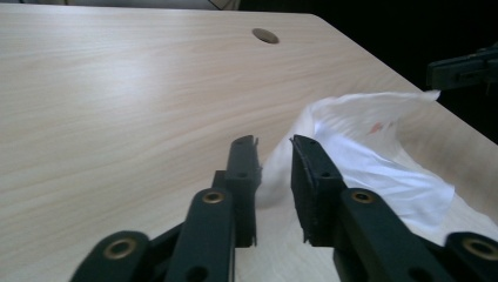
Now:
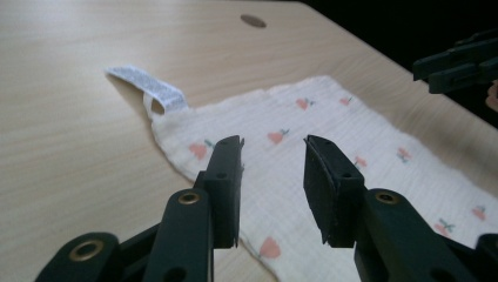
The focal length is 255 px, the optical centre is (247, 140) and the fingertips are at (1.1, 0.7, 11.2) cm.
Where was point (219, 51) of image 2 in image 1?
[229, 72]
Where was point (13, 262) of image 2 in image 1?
out of view
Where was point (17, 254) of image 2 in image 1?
out of view
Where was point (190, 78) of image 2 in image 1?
[199, 104]
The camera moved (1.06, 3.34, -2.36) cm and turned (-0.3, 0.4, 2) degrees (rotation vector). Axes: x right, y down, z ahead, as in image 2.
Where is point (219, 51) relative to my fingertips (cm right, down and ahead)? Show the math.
In image 1: (229, 72)
Lens distortion: small
With the camera's turn undone = (229, 72) rotated by (0.3, -0.4, -2) degrees = (225, 71)
Disparity in y = 71 − 51 = 20 px
Pixels from centre = 71 − 140 = -69 px
Depth = (focal length × move down − pixels from centre × move ahead) ÷ disparity = (255 × 3.34 − (-69) × (-2.36)) ÷ 20 = (851.7 − 162.84) ÷ 20 = 688.86 ÷ 20 = 34.4 cm
Right of the camera = (x − centre x) × depth ÷ focal length = (219 − 247) × 34.4 ÷ 255 = -3.8 cm
Down from the camera = (y − centre y) × depth ÷ focal length = (51 − 140) × 34.4 ÷ 255 = -12.0 cm
Offset = (right, down, depth) − fingertips = (-3.8, -12.0, 34.4) − (1.1, 0.7, 11.2) = (-4.9, -12.7, 23.2) cm
Between the fingers? no
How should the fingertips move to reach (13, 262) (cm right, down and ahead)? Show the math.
In image 1: out of view, so can't triangulate
Depth ≈ 12.9 cm
Right of the camera = (x − centre x) × depth ÷ focal length = (13 − 247) × 12.9 ÷ 255 = -11.8 cm
Down from the camera = (y − centre y) × depth ÷ focal length = (262 − 140) × 12.9 ÷ 255 = 6.2 cm
Offset = (right, down, depth) − fingertips = (-11.8, 6.2, 12.9) − (1.1, 0.7, 11.2) = (-12.9, 5.5, 1.7) cm
Between the fingers? no
